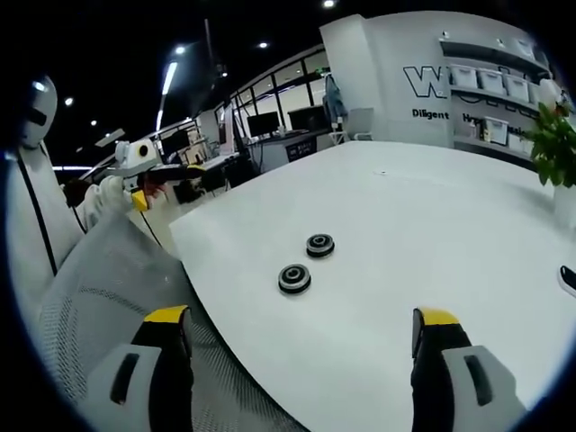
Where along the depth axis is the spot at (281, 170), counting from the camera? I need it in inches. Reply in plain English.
Around 31.4 in.
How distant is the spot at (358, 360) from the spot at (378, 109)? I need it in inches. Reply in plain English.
That's roughly 101.6 in.
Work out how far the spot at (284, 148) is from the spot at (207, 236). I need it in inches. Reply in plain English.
About 77.1 in.
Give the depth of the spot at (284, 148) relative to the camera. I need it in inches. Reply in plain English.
I'd estimate 84.9 in.
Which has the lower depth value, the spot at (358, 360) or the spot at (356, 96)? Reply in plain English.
The nearer one is the spot at (358, 360).
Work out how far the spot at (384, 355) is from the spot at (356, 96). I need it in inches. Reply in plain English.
It's about 106.0 in.
